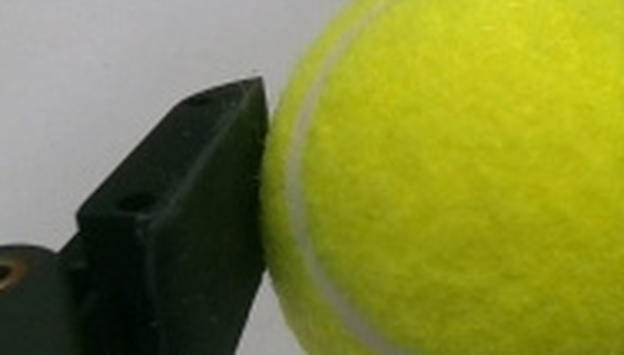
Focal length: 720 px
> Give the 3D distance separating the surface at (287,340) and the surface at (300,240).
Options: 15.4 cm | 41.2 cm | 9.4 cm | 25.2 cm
15.4 cm
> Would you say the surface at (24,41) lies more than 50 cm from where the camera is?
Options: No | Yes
No
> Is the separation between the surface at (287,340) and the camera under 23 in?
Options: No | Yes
Yes
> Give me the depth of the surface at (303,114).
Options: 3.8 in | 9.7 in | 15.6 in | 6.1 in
3.8 in
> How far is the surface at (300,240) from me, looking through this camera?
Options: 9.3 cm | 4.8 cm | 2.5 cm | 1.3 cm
9.3 cm
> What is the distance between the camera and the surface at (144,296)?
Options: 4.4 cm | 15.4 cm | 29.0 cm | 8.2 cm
8.2 cm
